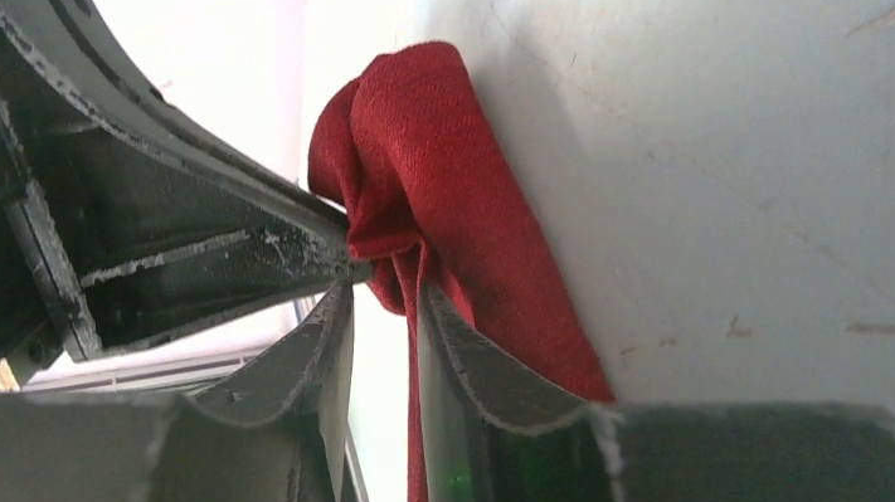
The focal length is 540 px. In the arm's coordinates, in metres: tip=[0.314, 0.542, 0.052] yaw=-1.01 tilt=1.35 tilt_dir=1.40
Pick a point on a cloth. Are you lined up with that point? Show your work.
Cloth: at (407, 162)
Where the gripper would land if lowered vertically: (495, 278)
Offset right in the image ≈ 0.005 m, after correcting for the viewing angle (in raw pixels, the point is left of the landing spot)
Offset up in the image ≈ 0.035 m
Image right, in the arm's axes = (cos(yaw), sin(yaw)) = (cos(-1.01), sin(-1.01)) = (0.532, -0.847)
Image up, in the arm's axes = (-sin(yaw), cos(yaw)) = (0.847, 0.532)
Move = offset right × image right + offset up × image up = 0.005 × (0.532, -0.847) + 0.035 × (0.847, 0.532) = (0.032, 0.014) m
Target = tip + move = (0.314, 0.542) + (0.032, 0.014) = (0.346, 0.556) m
Distance to move = √(0.032² + 0.014²) = 0.035 m
Lined up (within 0.02 m)? 0.035 ≥ 0.02, so no
